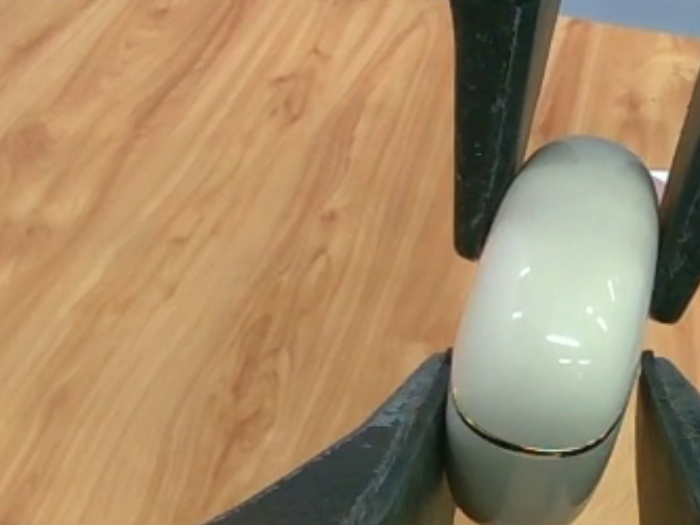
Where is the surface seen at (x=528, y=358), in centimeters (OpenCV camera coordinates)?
(2.1, 1.1, 10.4)

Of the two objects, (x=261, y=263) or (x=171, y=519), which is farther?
(x=261, y=263)

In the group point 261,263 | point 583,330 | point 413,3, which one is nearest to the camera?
point 583,330

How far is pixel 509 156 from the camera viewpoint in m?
0.120

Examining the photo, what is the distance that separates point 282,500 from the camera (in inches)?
3.60

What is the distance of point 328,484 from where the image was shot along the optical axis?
95 millimetres

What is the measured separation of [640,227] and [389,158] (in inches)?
18.75

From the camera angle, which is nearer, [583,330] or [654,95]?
[583,330]

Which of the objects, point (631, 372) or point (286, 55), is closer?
point (631, 372)

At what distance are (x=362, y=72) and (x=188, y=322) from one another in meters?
0.240

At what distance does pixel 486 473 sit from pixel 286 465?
0.333 meters

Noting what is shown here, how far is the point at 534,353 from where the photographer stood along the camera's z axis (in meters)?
0.104

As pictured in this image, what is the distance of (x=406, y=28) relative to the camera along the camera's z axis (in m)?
0.689

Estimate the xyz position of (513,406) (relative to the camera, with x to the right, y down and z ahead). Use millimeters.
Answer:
(19, 17, 105)

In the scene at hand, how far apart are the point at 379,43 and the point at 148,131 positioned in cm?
17.6

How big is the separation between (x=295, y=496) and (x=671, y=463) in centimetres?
4.1

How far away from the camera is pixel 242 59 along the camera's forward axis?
26.13 inches

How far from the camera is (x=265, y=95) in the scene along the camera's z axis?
2.079 feet

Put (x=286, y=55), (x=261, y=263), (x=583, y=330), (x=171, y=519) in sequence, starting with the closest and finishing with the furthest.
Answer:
(x=583, y=330), (x=171, y=519), (x=261, y=263), (x=286, y=55)

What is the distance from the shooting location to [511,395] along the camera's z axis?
0.344 ft

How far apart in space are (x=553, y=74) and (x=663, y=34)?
111 millimetres

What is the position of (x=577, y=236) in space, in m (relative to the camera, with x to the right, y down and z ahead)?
(0.028, -0.003, 0.109)

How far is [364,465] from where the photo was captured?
9.9cm
